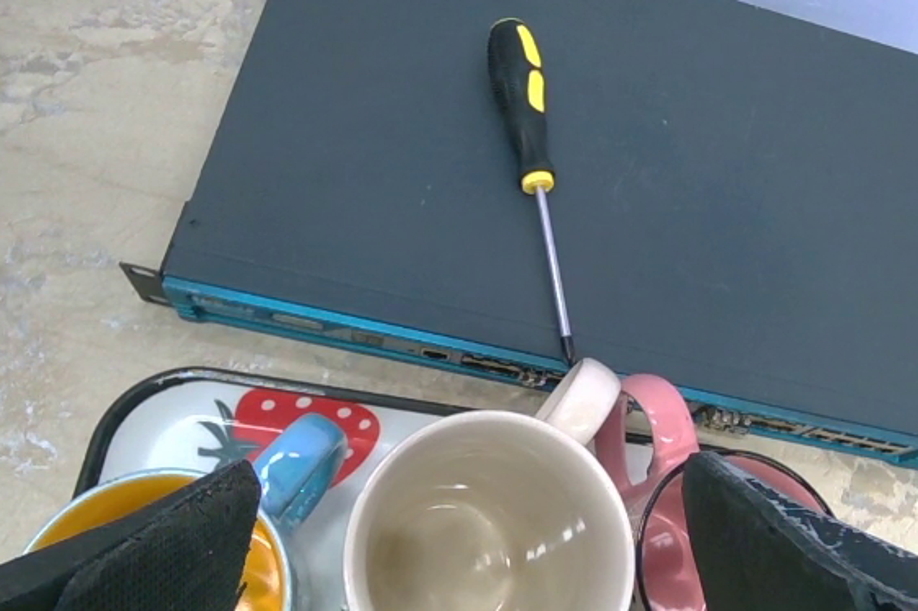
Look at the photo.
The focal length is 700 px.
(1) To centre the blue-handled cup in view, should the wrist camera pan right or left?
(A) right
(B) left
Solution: B
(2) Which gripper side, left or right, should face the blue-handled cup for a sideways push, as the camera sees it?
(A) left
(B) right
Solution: A
